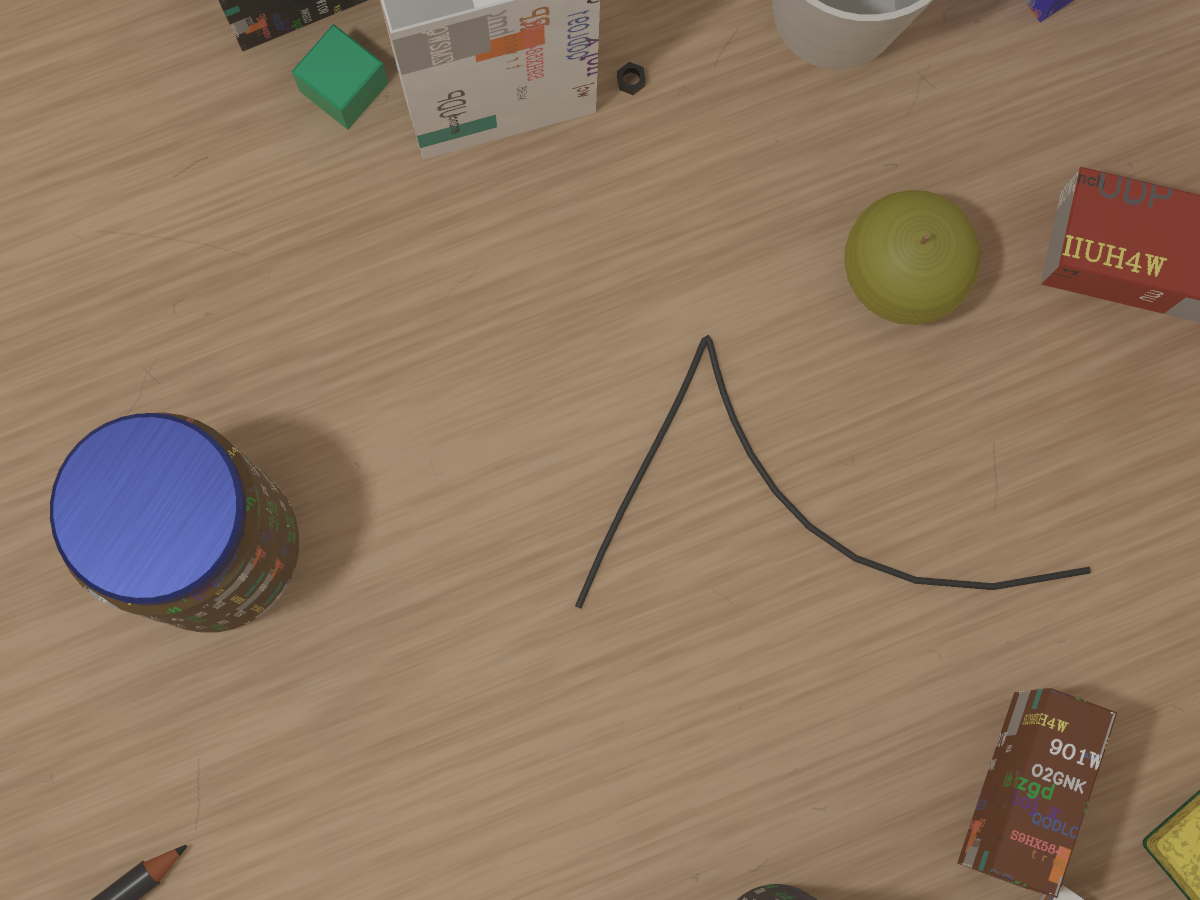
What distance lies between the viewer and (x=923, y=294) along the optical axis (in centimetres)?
88.6

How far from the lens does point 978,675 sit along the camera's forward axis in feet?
2.985

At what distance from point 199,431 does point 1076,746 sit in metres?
0.388

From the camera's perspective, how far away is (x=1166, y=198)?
905mm

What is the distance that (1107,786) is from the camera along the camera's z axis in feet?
2.962

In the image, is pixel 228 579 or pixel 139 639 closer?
pixel 228 579

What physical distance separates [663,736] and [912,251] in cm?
24.7

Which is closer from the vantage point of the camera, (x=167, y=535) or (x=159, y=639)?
(x=167, y=535)

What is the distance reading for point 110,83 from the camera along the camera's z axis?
0.946m

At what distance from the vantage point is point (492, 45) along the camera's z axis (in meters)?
0.820

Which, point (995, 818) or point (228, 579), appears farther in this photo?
point (995, 818)

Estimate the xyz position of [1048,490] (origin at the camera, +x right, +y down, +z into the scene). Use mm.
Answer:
(210, 19, 923)

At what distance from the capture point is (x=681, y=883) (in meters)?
0.894

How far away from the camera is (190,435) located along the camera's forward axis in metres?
0.772

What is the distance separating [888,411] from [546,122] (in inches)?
8.37

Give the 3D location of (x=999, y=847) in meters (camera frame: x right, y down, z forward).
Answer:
(0.168, 0.167, 0.829)

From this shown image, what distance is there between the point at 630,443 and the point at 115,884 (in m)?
0.306

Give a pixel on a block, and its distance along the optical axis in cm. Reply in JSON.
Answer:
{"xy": [340, 76], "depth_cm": 91.7}
